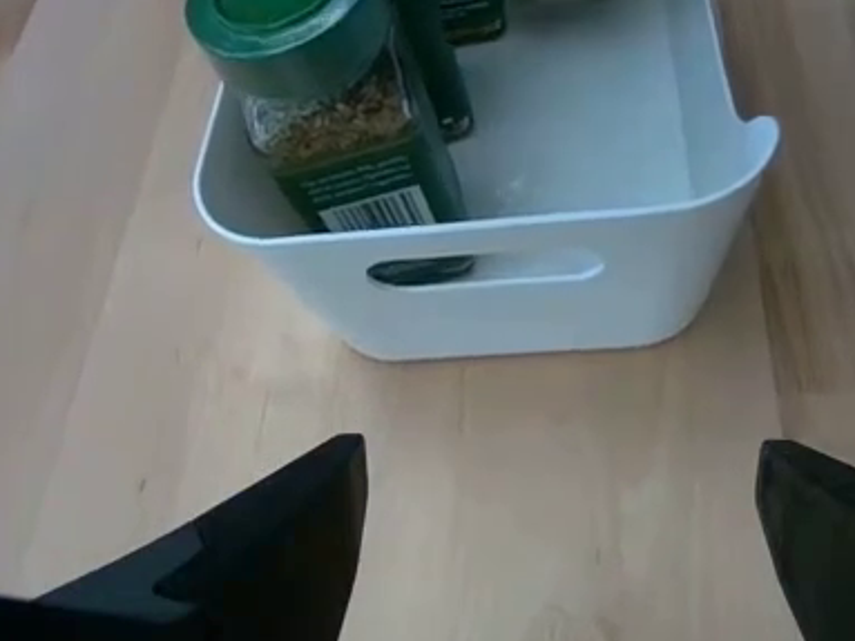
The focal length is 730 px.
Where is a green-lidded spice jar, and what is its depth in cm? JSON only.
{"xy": [291, 18], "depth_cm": 15.0}
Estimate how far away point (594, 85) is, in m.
0.27
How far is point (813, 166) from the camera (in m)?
0.25
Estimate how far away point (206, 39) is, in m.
0.15
